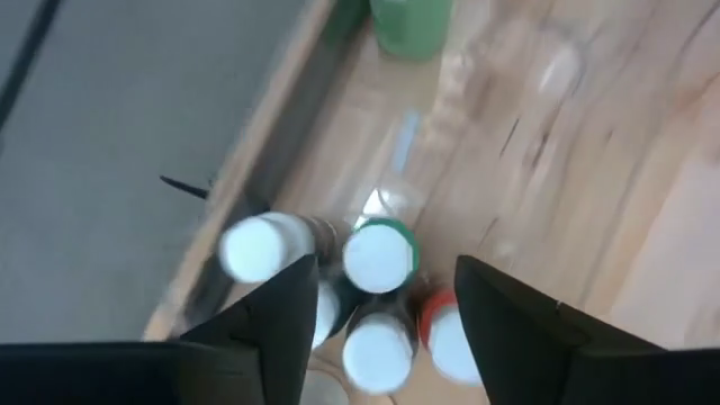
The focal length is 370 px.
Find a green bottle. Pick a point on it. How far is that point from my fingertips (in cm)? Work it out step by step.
Where the fingertips would meet: pixel (396, 270), depth ≈ 11.0 cm
Green bottle: pixel (411, 20), depth ≈ 19.5 cm
Ahead = object depth - fingertip depth = 19.5 - 11.0 = 8.5 cm
Right of the fingertips ≈ 1.6 cm
Down from the fingertips ≈ -11.9 cm
Total distance = √(ahead² + right² + down²) = √(8.5² + 1.6² + (-11.9)²) = 14.7 cm
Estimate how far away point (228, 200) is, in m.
0.25
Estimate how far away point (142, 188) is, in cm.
117.0
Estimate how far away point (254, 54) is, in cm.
113.3
